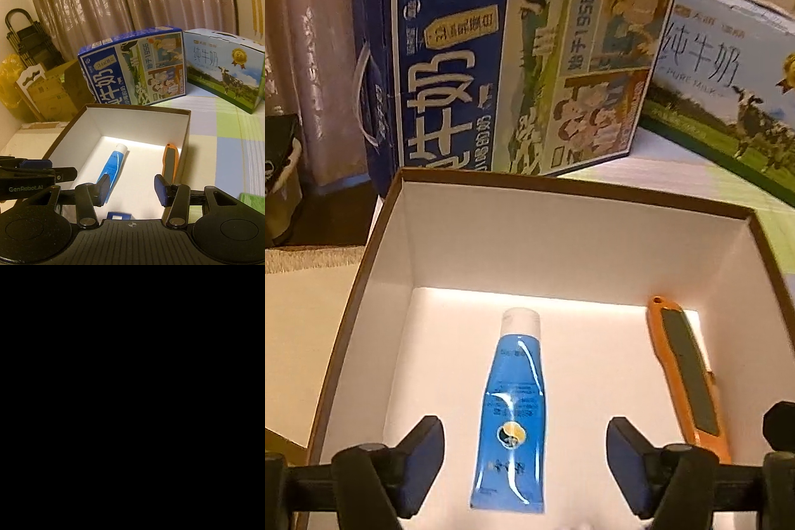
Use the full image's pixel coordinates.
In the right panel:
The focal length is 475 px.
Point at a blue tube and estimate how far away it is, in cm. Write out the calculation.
Location: (511, 416)
Edges: (481, 410), (545, 412)
Size in the image = √((545 - 481)² + (412 - 410)²) = 64 px
Actual size ≈ 4.2 cm
Distance = focal length × actual size / size in the image = 475 × 4.2 / 64 = 31.2 cm
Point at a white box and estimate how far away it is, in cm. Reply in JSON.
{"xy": [577, 238], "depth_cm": 32.6}
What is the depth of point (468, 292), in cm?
37.4
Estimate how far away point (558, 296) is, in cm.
37.5
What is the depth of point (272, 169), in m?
1.152
